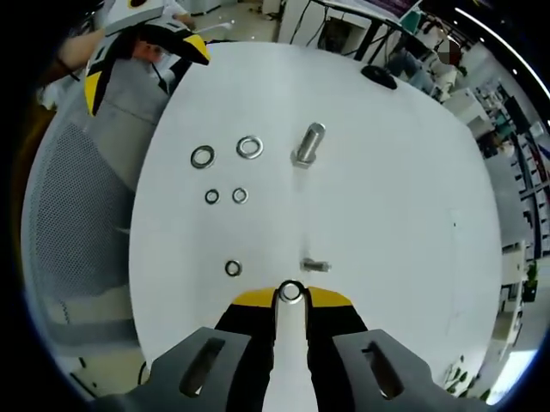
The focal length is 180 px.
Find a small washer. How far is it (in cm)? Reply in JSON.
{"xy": [251, 139], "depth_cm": 23.6}
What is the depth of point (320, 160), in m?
0.245
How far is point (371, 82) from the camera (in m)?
0.343
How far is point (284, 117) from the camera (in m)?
0.256
